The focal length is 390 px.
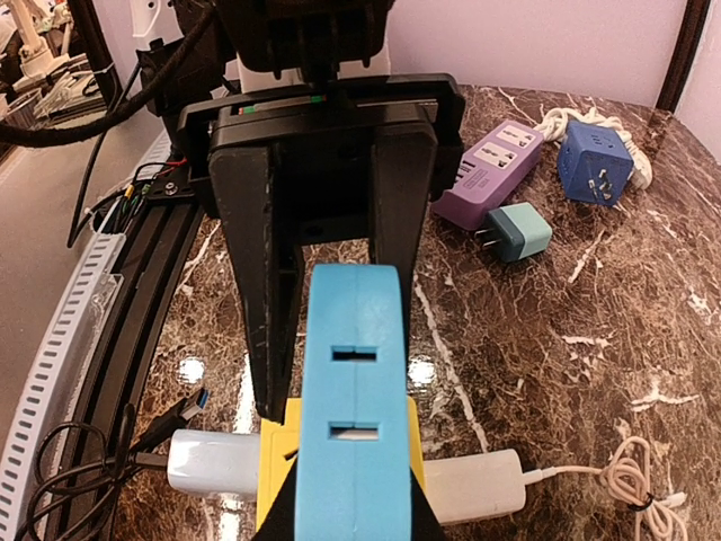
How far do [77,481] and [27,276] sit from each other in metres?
0.24

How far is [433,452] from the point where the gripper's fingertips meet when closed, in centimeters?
13.4

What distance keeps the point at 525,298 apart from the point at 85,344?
35.1cm

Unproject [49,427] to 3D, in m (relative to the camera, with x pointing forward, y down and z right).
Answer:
(0.215, 0.118, -0.229)

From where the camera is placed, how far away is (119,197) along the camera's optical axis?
38.8cm

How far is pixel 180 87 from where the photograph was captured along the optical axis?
0.33 meters

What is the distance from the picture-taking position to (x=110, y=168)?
0.43 meters

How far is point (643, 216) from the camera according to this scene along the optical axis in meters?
0.32

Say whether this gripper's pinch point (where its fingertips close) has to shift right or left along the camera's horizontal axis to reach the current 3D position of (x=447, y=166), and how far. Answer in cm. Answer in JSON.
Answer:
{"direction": "right", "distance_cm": 3.5}

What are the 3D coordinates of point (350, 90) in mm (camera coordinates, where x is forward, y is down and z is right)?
(117, -59, 0)

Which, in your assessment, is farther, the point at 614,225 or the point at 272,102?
the point at 614,225

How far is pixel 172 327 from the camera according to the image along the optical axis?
0.896ft

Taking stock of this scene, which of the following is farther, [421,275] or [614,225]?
[614,225]

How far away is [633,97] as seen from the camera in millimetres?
527

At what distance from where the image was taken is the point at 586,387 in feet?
0.72

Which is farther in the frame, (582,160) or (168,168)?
(168,168)

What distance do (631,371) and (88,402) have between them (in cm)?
39.9

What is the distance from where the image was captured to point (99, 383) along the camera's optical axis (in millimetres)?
246

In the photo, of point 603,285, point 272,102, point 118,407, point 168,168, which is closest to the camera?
point 272,102

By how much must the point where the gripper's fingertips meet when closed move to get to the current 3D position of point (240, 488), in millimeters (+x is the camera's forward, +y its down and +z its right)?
(38, 33, -43)

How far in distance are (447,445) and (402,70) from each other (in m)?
0.53

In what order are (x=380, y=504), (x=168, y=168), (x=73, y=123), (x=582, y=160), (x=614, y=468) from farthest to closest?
(x=73, y=123) > (x=168, y=168) > (x=582, y=160) > (x=614, y=468) > (x=380, y=504)

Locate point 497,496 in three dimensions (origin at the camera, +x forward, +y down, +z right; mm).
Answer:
(126, 88, 58)

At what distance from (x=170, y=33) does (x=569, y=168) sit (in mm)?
398

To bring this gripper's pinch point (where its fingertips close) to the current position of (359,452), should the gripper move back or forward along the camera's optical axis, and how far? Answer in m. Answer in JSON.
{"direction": "back", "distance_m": 0.043}

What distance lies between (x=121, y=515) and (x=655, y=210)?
1.782 ft

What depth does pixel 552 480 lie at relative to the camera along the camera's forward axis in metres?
0.19
